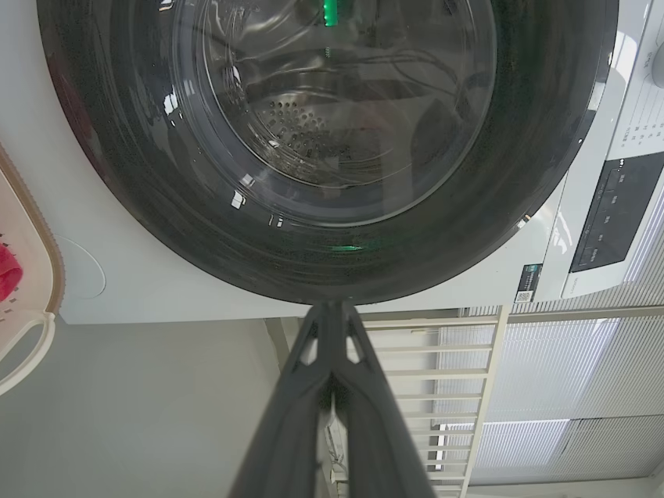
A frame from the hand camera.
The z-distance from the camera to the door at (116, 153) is 15.0 inches.
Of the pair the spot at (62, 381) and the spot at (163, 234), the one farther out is the spot at (62, 381).
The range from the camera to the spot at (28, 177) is 16.7 inches.
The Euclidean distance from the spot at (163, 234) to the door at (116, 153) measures 3.6 inches.
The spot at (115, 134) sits 14.8 inches from the camera.
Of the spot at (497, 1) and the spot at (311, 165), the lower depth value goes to the spot at (497, 1).
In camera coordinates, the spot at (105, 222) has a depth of 17.3 inches.
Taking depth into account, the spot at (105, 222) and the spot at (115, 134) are 4.5 inches apart.
